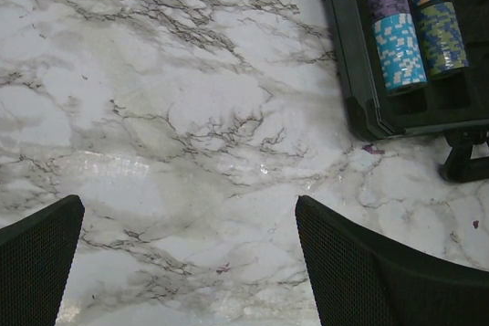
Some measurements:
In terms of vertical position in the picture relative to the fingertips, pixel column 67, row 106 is further up.
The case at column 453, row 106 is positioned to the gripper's right.
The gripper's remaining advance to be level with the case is 19 cm.
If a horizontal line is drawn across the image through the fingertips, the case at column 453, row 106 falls above it.
